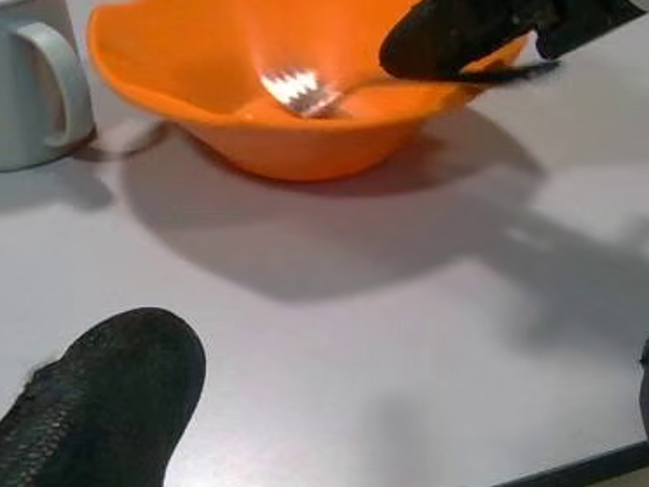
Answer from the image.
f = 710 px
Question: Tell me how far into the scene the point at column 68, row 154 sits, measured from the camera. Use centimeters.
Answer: approx. 34.8 cm

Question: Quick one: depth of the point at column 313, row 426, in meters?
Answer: approx. 0.223 m

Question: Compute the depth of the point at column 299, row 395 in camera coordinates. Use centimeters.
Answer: approx. 23.3 cm

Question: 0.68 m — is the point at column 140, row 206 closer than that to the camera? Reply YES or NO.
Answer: YES

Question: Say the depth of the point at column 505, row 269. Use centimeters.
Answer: approx. 28.3 cm

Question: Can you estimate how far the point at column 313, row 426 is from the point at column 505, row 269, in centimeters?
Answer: approx. 10.7 cm

